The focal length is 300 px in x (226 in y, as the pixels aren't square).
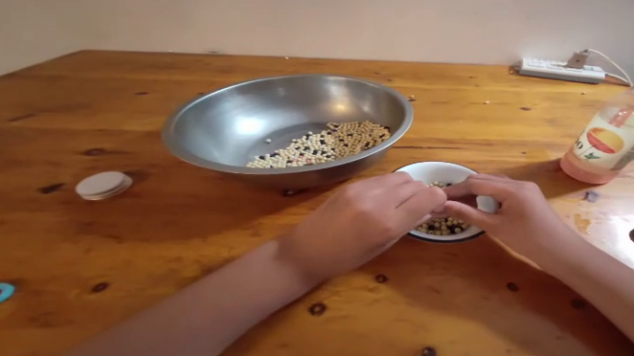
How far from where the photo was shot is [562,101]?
418mm

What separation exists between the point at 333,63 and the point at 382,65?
0.352ft

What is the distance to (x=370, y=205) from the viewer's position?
0.20m

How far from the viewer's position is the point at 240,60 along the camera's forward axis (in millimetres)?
668

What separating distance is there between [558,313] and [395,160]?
0.24 m

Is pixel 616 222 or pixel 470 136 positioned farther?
pixel 470 136

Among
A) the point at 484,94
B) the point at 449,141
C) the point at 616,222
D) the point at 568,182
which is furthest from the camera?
the point at 484,94

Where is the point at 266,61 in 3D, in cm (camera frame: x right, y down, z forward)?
(-10.7, -32.8, 65.6)

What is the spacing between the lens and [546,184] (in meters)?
0.30

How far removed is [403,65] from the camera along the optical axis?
598 mm

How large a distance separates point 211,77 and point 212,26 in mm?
201

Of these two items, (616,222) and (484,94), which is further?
(484,94)

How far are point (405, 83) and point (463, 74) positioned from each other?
0.14 meters

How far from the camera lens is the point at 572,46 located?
19.14 inches

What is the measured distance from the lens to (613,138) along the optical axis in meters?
0.23

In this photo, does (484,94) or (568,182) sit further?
(484,94)

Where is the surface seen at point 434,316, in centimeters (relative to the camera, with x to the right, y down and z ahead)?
(8.8, 13.8, 23.4)

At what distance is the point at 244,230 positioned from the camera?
32.7cm

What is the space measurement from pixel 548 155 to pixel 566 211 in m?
0.12

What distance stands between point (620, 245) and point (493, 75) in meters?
0.48

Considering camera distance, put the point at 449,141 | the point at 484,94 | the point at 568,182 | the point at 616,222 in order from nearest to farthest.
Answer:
the point at 616,222 < the point at 568,182 < the point at 449,141 < the point at 484,94

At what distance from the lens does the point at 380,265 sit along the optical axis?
0.902ft

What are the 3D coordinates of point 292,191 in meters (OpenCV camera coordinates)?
(-0.023, 0.017, 0.357)
